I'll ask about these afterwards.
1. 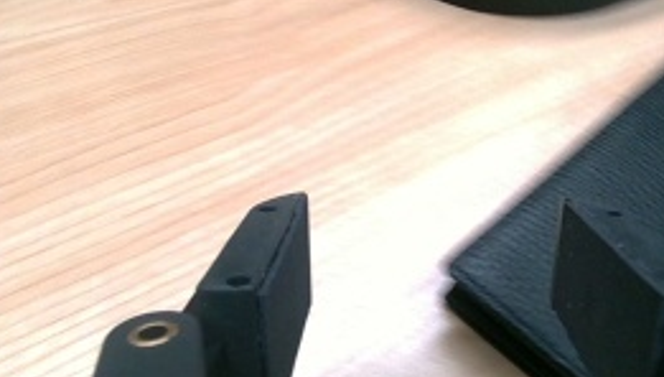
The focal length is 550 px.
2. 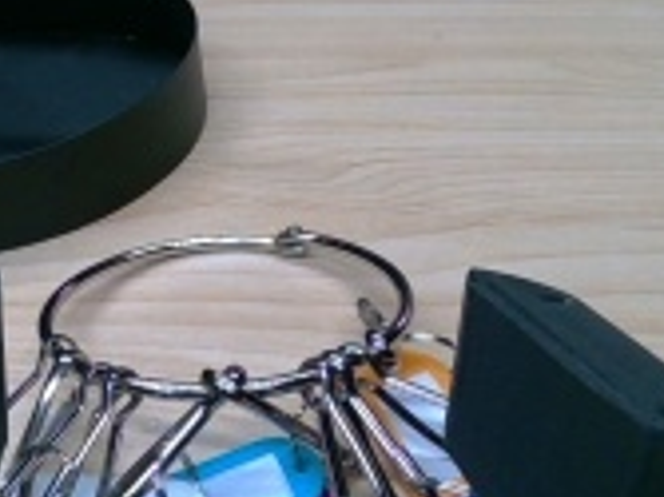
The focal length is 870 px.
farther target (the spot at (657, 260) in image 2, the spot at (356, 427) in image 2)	the spot at (657, 260) in image 2
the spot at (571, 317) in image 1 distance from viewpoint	9 cm
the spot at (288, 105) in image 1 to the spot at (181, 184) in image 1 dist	5 cm
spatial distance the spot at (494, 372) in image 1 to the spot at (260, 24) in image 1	18 cm
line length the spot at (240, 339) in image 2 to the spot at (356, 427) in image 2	5 cm
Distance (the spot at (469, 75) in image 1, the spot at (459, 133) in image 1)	4 cm
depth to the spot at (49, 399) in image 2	18 cm
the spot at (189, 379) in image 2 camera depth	20 cm
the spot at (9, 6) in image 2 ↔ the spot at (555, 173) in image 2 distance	23 cm
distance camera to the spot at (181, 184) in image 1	19 cm
